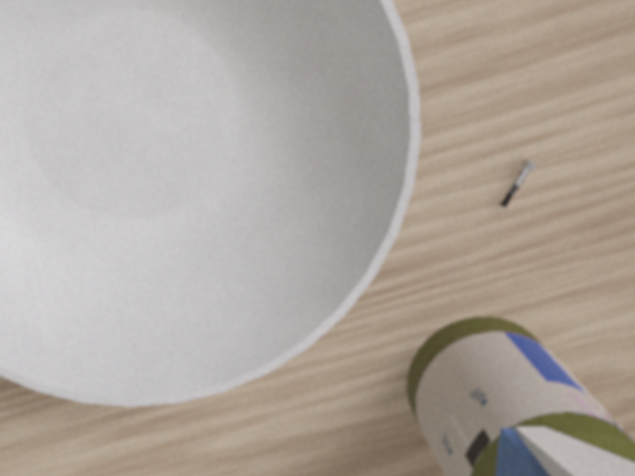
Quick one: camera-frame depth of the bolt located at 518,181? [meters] Maybe 0.365 m.
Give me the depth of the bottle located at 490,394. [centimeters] Close to 33.1 cm.
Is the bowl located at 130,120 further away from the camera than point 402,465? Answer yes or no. no
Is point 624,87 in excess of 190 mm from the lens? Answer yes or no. yes
